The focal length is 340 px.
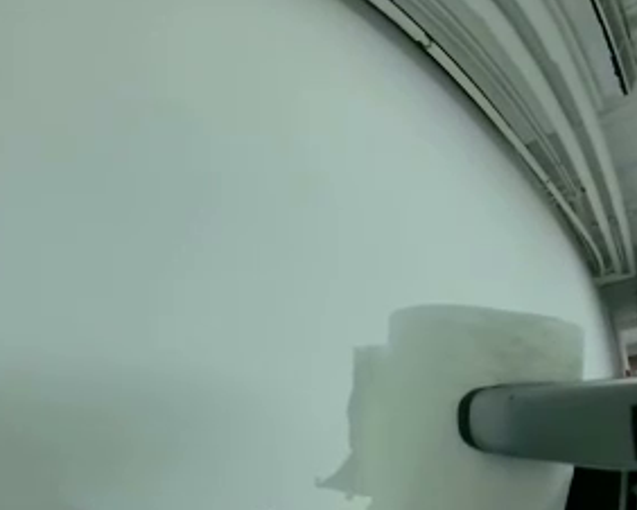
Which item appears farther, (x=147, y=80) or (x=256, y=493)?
(x=147, y=80)

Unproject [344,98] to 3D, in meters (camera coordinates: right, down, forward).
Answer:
(0.063, -0.352, 0.778)

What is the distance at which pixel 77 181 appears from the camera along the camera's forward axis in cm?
32.4

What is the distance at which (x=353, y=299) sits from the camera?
0.506 meters

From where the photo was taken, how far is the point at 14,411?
0.645 feet

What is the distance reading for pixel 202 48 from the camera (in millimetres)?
556

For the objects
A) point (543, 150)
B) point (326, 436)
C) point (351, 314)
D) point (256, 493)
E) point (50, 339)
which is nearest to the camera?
point (50, 339)

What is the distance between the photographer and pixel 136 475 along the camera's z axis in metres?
0.236

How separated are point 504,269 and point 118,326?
105.9cm

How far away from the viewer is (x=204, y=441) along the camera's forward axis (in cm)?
29.0

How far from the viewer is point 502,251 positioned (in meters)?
1.073

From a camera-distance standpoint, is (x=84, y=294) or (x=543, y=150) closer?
(x=84, y=294)

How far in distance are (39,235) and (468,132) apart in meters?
1.480

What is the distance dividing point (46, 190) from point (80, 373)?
0.199m

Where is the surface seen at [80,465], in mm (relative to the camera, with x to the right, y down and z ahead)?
(-206, 175, 211)

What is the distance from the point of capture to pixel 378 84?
3.152 ft

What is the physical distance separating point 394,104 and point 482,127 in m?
0.860

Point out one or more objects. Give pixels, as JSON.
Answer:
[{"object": "roll", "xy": [439, 504]}]
